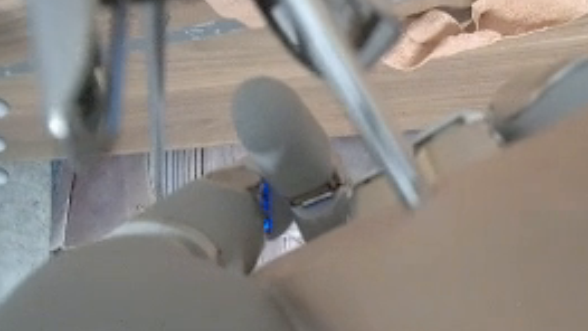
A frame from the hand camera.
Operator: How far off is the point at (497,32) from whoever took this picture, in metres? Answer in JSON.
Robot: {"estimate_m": 0.387}
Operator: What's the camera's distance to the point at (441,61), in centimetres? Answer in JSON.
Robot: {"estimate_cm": 48.9}
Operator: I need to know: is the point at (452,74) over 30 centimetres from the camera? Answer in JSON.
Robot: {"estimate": true}
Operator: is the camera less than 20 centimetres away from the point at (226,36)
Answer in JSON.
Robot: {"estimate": false}
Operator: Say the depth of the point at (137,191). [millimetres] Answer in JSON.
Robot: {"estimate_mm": 913}
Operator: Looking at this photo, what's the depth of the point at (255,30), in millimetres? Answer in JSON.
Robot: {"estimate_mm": 490}
